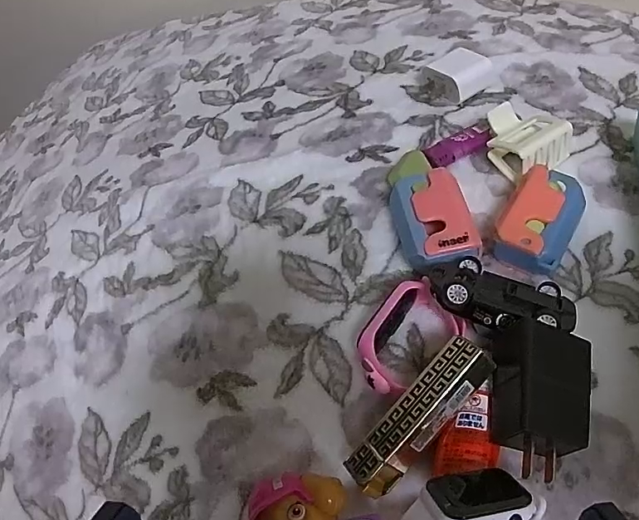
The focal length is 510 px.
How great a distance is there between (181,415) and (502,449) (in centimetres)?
17.2

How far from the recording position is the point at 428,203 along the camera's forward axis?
293 millimetres

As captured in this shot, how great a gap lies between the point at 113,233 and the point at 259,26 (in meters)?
0.34

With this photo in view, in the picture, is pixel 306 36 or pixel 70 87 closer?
pixel 306 36

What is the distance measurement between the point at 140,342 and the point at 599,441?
0.885 feet

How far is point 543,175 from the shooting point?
28.4 cm

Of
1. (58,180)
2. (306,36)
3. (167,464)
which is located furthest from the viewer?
(306,36)

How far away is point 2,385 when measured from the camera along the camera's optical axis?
1.069 ft

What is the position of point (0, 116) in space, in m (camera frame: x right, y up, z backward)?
(-0.844, 0.422, -1.136)

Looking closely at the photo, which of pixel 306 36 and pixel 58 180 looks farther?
pixel 306 36

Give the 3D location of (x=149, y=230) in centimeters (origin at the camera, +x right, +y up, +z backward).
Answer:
(-13.0, 2.6, -37.7)

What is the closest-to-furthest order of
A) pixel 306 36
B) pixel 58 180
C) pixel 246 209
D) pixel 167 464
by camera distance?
1. pixel 167 464
2. pixel 246 209
3. pixel 58 180
4. pixel 306 36

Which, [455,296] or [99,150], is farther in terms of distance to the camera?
[99,150]

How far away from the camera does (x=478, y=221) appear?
29.9cm

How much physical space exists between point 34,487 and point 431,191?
1.009 feet

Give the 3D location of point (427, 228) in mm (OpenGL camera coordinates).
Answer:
(60, 19, -283)

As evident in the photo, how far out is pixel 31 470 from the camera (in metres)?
0.27

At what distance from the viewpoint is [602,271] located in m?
0.26

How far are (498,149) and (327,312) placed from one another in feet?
0.51

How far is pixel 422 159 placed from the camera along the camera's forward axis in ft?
1.08

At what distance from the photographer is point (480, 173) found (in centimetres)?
32.5

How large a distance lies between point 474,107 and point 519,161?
90 mm

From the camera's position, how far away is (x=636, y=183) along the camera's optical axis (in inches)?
11.40
